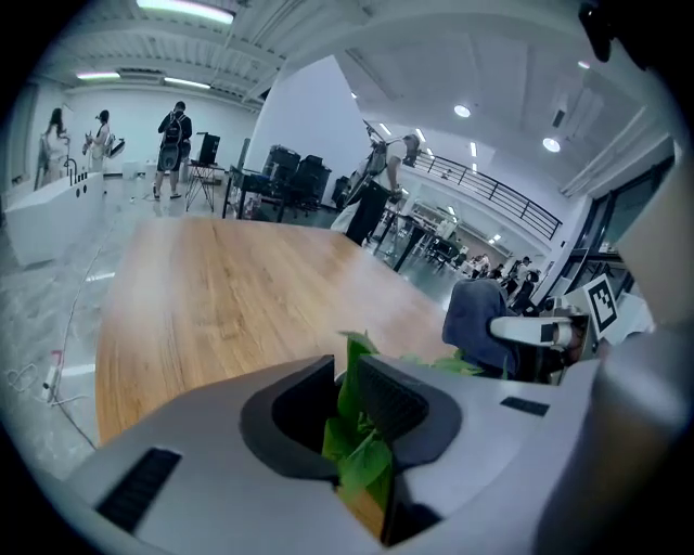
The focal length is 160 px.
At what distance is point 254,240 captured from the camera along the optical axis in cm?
52.4

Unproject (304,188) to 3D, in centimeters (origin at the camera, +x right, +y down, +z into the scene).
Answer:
(-77.3, -159.6, 269.9)

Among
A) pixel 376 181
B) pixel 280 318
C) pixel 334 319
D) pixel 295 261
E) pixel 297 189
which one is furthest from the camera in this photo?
pixel 297 189

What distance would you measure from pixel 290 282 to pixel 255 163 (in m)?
3.058

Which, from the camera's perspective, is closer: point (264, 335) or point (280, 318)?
point (264, 335)

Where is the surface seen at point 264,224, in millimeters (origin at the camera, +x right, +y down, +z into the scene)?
(-367, -228, 662)

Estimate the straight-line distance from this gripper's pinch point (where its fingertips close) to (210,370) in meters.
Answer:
0.222

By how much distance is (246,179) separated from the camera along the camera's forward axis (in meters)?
1.195

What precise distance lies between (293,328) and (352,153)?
520.0 centimetres

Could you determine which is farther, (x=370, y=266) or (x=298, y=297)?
(x=370, y=266)

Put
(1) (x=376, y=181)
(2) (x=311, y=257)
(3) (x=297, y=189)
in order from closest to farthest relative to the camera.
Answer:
(2) (x=311, y=257), (1) (x=376, y=181), (3) (x=297, y=189)

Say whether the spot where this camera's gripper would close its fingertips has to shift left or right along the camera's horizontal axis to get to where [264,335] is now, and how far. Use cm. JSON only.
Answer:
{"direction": "left", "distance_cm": 15.4}

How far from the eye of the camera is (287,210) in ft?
9.233

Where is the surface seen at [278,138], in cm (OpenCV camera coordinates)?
(-123.4, -248.2, 229.1)

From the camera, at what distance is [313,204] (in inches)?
137.42

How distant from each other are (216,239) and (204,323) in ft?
1.095

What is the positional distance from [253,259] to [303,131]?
3616mm

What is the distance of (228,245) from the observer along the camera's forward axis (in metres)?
0.431

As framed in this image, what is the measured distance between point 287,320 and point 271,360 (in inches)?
3.73

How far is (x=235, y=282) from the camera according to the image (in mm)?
331

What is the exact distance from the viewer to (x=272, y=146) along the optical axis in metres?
2.306

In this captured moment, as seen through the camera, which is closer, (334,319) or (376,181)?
(334,319)

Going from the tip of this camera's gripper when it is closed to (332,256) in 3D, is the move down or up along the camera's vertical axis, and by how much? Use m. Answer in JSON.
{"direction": "up", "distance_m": 0.137}

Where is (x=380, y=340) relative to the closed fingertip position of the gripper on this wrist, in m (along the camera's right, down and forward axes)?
(0.071, 0.101, 0.262)

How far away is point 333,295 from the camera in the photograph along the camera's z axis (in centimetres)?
45.3

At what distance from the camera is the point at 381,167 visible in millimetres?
1686

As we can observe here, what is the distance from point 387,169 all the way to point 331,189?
3.010 metres
